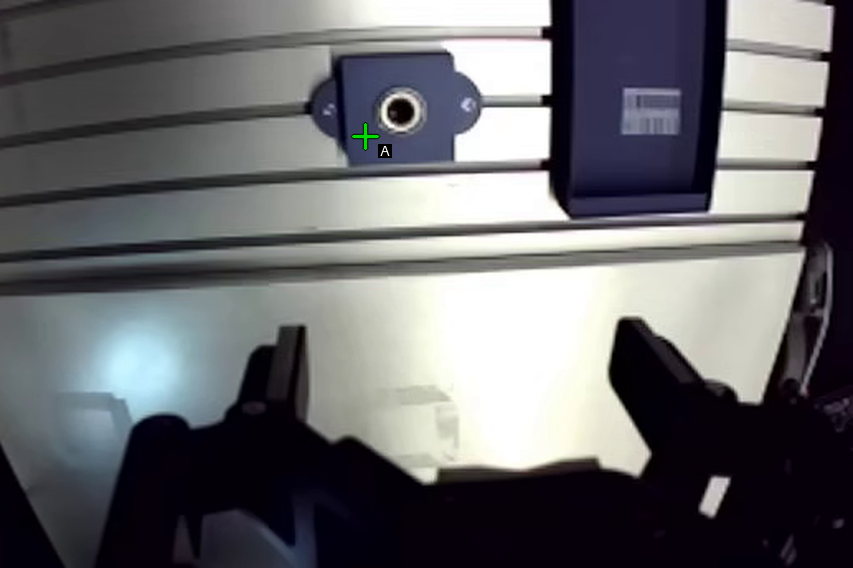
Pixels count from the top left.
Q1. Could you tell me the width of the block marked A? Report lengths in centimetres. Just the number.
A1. 8

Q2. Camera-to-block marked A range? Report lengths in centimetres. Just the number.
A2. 42

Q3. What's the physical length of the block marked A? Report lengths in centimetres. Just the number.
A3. 12

